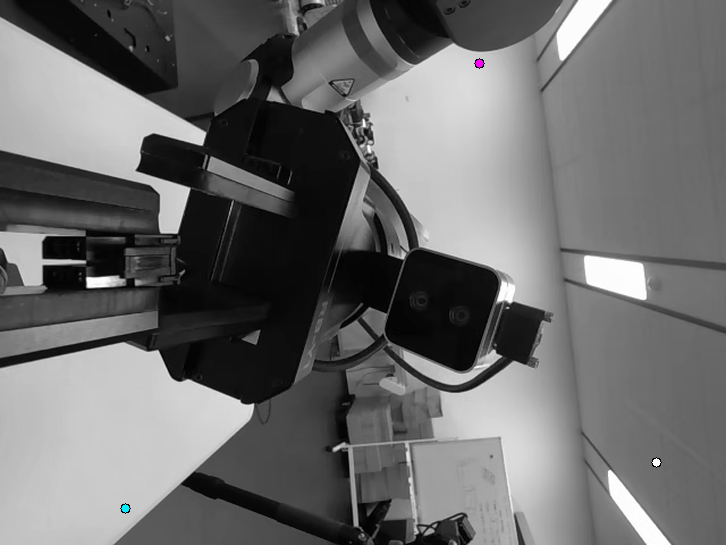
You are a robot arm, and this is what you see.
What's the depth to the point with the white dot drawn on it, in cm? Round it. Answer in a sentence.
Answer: From the viewpoint of this photo, the point with the white dot drawn on it is 329 cm away.
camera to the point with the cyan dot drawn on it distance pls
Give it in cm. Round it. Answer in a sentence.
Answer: The z-distance from the camera to the point with the cyan dot drawn on it is 66 cm.
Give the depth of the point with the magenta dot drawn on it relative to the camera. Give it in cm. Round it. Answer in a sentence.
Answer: The camera's distance to the point with the magenta dot drawn on it comes out to 475 cm.
